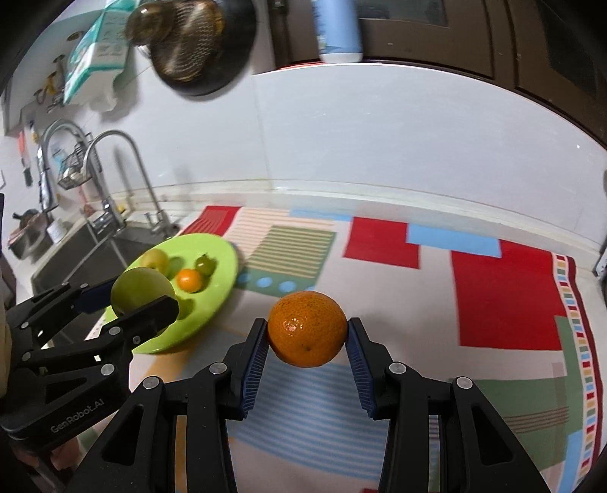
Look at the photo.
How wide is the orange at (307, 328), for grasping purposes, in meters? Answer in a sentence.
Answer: The real width of the orange at (307, 328) is roughly 0.039 m.
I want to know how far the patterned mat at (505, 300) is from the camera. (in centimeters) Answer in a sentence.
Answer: The z-distance from the camera to the patterned mat at (505, 300) is 21.5 cm.
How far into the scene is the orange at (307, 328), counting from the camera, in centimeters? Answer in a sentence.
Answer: The estimated depth of the orange at (307, 328) from the camera is 10.1 cm.
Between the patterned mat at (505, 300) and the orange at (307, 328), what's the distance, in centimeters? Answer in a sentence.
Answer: The segment joining the patterned mat at (505, 300) and the orange at (307, 328) has a length of 27.7 cm.
